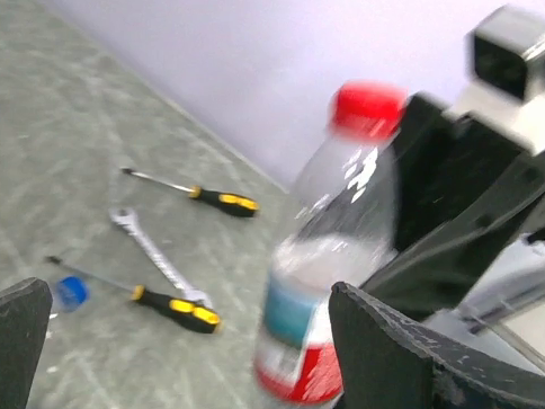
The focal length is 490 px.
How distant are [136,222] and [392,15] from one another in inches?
17.57

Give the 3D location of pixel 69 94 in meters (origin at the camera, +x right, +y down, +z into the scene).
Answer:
(-0.291, -0.158, 0.672)

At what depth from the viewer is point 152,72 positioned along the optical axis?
842 mm

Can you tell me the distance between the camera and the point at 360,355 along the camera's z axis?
0.120m

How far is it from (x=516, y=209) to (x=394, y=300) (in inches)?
3.06

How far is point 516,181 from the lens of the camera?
0.274 m

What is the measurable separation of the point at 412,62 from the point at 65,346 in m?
0.592

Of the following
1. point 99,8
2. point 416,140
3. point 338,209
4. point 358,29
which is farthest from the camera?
point 99,8

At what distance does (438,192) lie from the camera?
1.057 feet

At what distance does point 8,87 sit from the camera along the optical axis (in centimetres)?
61.0

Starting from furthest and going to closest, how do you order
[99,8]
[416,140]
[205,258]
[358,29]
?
[99,8], [358,29], [205,258], [416,140]

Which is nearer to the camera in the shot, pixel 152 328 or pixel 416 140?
pixel 416 140

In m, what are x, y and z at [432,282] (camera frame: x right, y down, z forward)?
(0.091, 0.045, 0.290)

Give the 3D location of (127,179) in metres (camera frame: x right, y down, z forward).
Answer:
(-0.193, -0.033, 0.632)

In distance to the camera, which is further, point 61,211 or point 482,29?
point 61,211

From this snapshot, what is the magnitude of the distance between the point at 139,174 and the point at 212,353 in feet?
0.867

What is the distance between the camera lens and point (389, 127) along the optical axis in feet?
0.788

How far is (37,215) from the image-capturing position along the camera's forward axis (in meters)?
0.513

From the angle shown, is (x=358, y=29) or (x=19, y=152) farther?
(x=358, y=29)

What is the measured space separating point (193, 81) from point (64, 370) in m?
0.548

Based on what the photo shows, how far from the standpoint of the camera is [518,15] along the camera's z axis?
28.8 centimetres

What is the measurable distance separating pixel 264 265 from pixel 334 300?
543 millimetres

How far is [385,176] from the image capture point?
0.817ft
